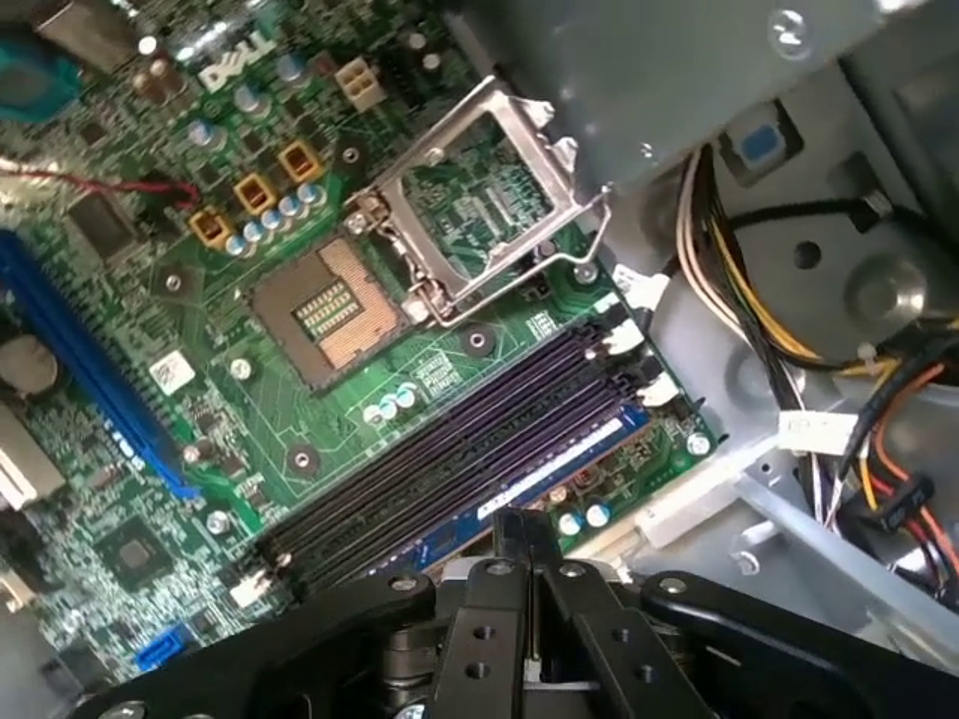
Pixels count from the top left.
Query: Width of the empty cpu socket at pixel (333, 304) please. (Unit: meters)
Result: Approximately 0.040m.
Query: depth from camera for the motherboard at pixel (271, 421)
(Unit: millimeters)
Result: 208mm.
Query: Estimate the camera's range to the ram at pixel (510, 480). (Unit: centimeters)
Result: Depth: 20.3cm.
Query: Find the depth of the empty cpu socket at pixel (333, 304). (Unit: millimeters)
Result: 203mm.
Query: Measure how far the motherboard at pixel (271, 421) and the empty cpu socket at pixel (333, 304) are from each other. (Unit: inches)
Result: Somewhere around 1.8in.
